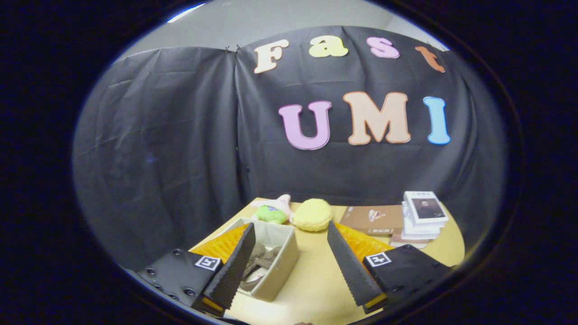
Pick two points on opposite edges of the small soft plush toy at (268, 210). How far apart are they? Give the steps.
Actual size ≈ 15.5 cm
Opposite edges: (254, 213), (289, 208)
Apparent size = √((289 − 254)² + (213 − 208)²) = 35 px
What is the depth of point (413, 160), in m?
0.611
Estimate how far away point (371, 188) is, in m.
0.763
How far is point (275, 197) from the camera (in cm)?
102.0
